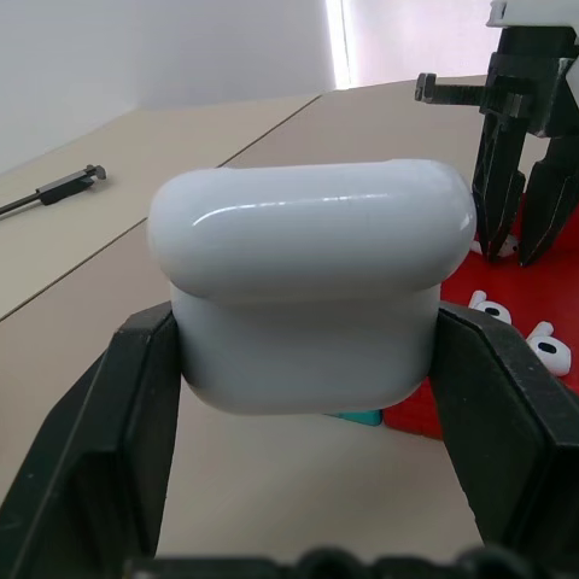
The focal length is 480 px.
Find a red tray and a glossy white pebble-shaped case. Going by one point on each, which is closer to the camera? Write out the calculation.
Red tray: at (553, 290), depth: about 21.8 cm
Glossy white pebble-shaped case: at (306, 272), depth: about 7.3 cm
Compare the depths: 7.3 < 21.8
Closer: glossy white pebble-shaped case
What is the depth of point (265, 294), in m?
0.08
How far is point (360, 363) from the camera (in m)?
0.09
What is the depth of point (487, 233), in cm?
24.1
